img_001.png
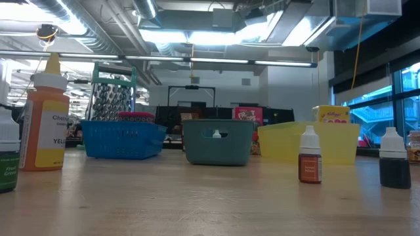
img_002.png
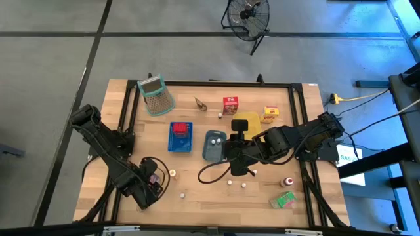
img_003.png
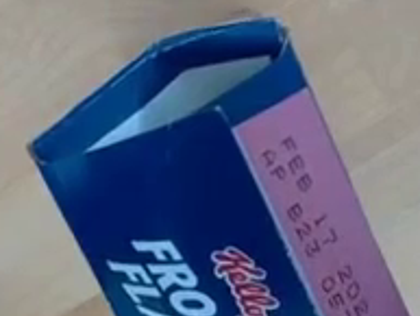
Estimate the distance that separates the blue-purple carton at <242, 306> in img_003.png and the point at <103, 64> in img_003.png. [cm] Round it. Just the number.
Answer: 13
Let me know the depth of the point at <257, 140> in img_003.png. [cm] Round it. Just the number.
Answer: 10
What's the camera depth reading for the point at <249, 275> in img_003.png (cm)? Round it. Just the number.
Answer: 10
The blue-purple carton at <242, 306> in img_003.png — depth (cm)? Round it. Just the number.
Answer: 10
